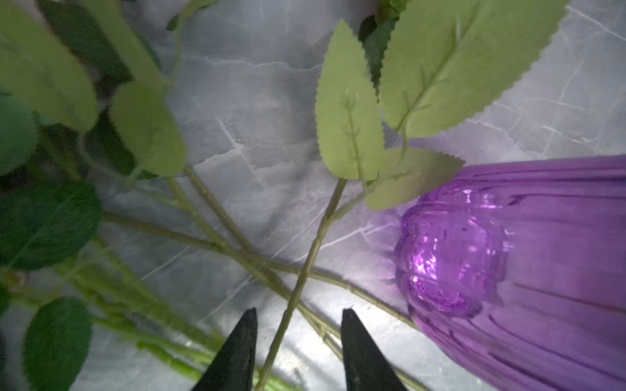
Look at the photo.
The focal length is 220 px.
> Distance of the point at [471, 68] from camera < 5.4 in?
yep
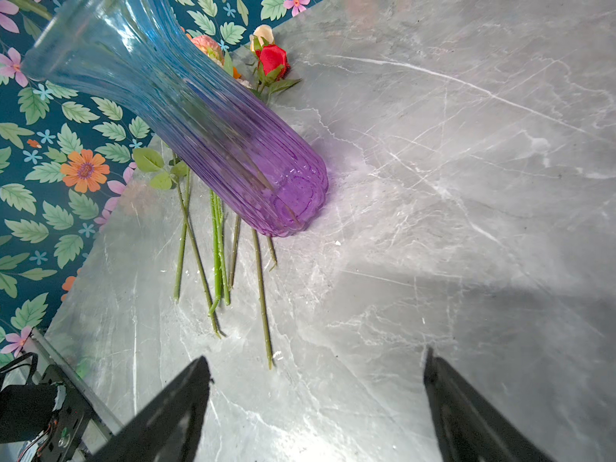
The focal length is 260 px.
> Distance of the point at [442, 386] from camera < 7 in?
yep
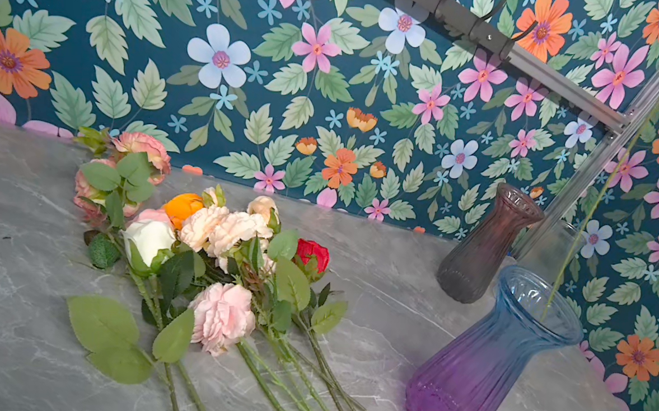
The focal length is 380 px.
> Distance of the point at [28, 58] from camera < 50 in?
yep
